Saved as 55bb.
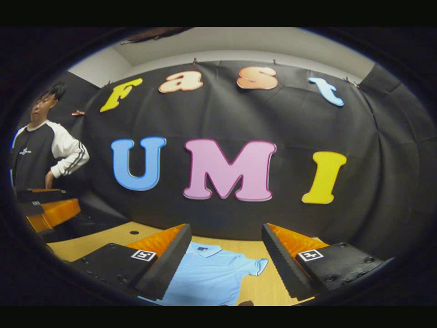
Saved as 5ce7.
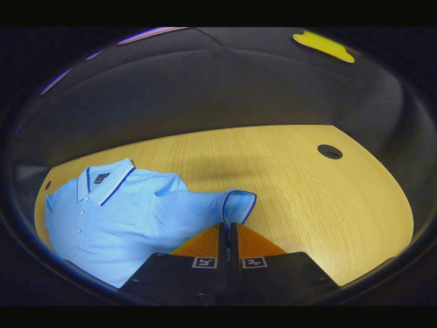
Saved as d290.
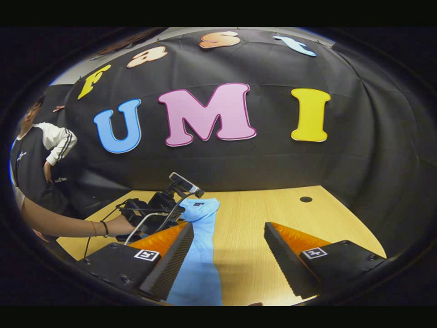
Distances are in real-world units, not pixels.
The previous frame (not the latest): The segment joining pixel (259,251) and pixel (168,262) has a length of 65 mm.
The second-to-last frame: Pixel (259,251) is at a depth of 77 mm.
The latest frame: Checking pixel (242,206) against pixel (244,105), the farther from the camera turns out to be pixel (242,206).
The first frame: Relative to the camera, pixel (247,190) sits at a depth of 516 mm.
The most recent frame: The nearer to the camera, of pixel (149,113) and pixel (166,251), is pixel (166,251).
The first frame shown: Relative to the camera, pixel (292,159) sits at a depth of 467 mm.
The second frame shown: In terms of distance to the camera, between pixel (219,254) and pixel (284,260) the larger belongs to pixel (219,254).
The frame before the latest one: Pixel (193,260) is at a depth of 64 mm.
